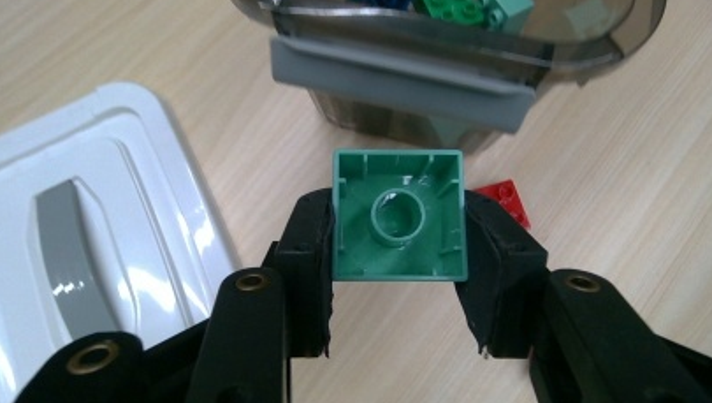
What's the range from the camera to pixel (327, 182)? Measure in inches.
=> 10.0 inches
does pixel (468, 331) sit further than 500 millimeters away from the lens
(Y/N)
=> N
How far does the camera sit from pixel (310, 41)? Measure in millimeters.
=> 133 millimeters
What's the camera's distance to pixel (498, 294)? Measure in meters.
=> 0.075 meters
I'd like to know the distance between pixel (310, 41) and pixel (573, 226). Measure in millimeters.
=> 198 millimeters
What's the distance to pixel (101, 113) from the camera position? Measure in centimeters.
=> 26.5 centimeters
